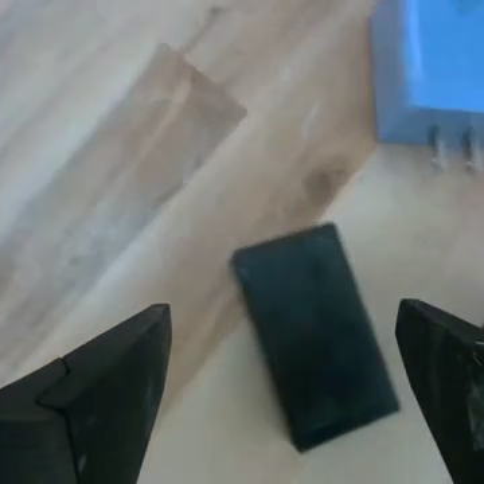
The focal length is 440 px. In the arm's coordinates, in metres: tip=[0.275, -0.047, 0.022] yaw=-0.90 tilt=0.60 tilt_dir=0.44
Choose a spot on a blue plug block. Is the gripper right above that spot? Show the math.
Blue plug block: at (449, 47)
Spot straight below the gripper: (273, 326)
Gap right in the picture ≈ 0.057 m
Gap up in the picture ≈ 0.089 m
Picture right, in the arm's axes = (cos(yaw), sin(yaw)) = (cos(-0.90), sin(-0.90)) = (0.622, -0.783)
Picture up, in the arm's axes = (-sin(yaw), cos(yaw)) = (0.783, 0.622)
Move = gap right × picture right + gap up × picture up = 0.057 × (0.622, -0.783) + 0.089 × (0.783, 0.622) = (0.105, 0.011) m
New position = tip + move = (0.275, -0.047) + (0.105, 0.011) = (0.380, -0.036) m
Distance to move = √(0.105² + 0.011²) = 0.106 m
Lined up (within 0.02 m)? 0.106 ≥ 0.02, so no
